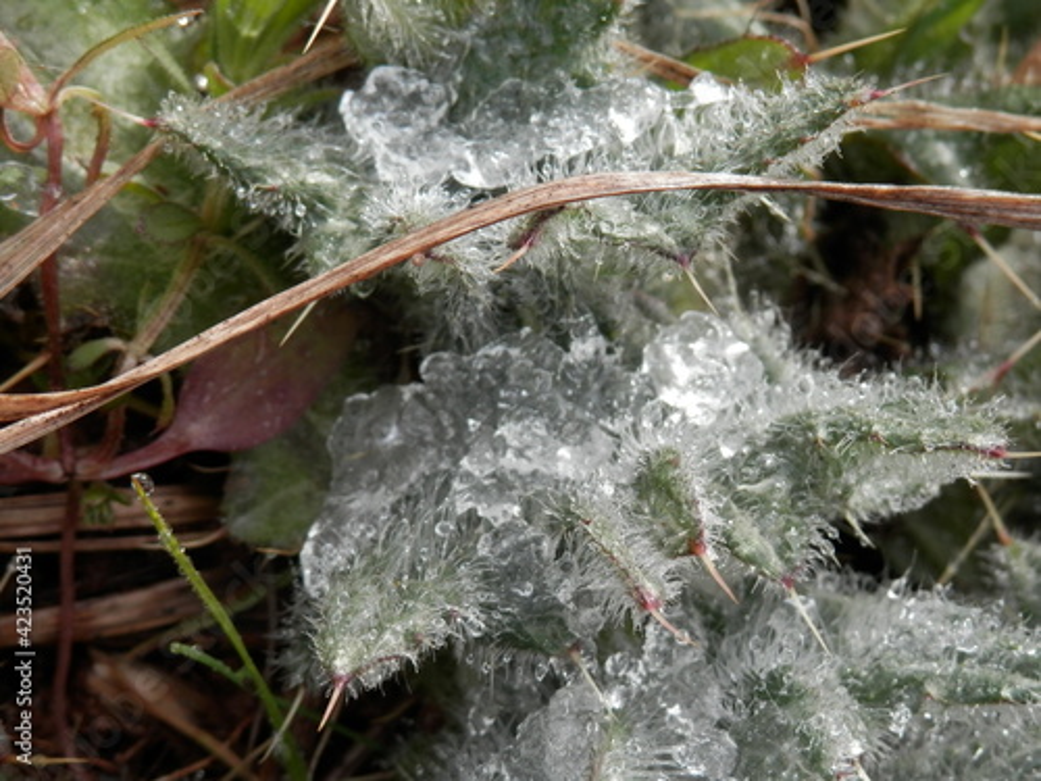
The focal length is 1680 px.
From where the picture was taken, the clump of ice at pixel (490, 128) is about 12.6 cm away.
